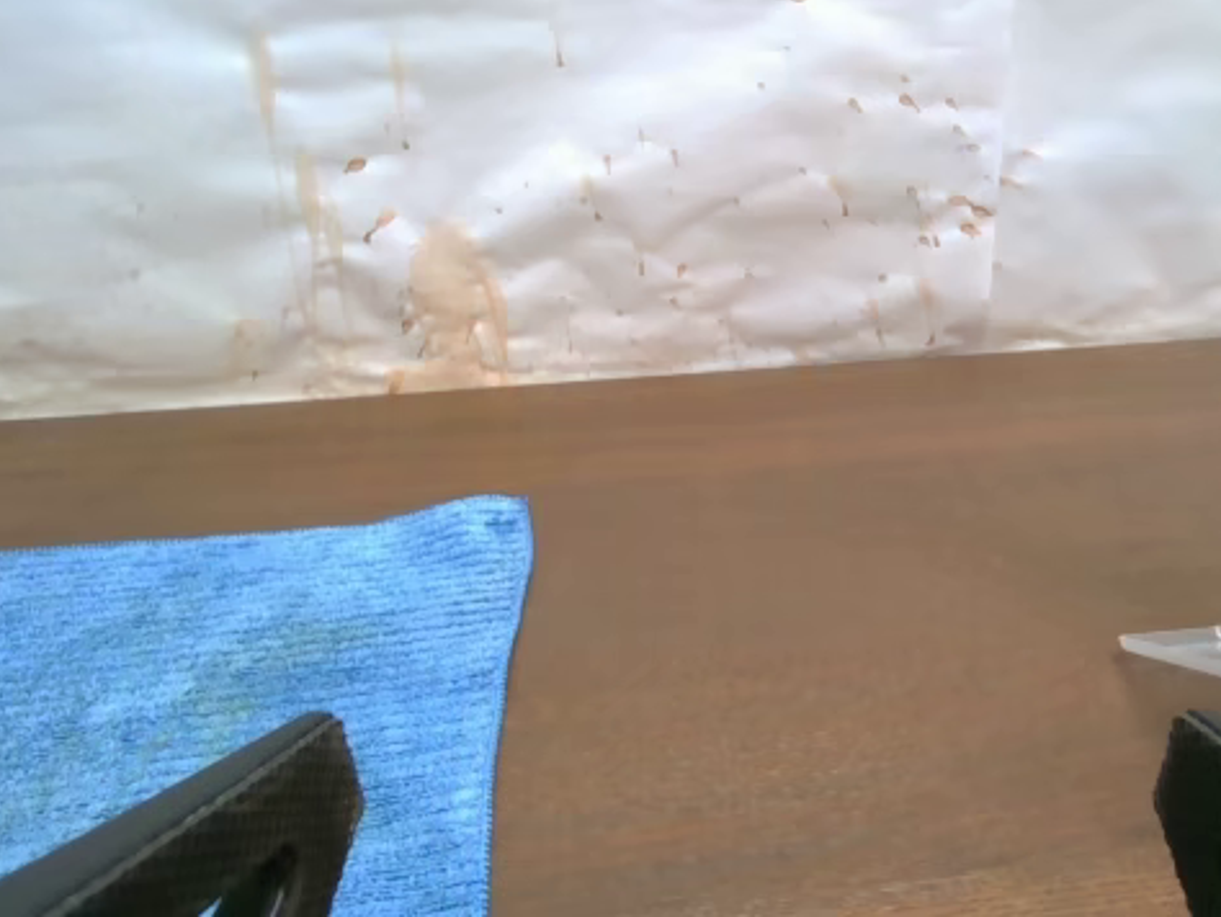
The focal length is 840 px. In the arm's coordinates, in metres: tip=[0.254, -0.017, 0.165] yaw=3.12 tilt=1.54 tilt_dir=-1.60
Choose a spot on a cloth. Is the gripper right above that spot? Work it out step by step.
Cloth: at (127, 655)
Going straight down, the gripper lands: below the picture
Error right in the picture: about -0.279 m
Error up in the picture: about 0.190 m
Picture right, in the arm's axes = (cos(yaw), sin(yaw)) = (cos(3.12), sin(3.12)) = (-1.000, 0.022)
Picture up, in the arm's axes = (-sin(yaw), cos(yaw)) = (-0.022, -1.000)
Move = error right * picture right + error up * picture up = -0.279 * (-1.000, 0.022) + 0.190 * (-0.022, -1.000) = (0.275, -0.196) m
New position = tip + move = (0.254, -0.017) + (0.275, -0.196) = (0.529, -0.213) m
Length of the move = sqrt(0.275^2 + (-0.196)^2) = 0.338 m
Lined up (within 0.02 m)? 0.338 >= 0.02, so no
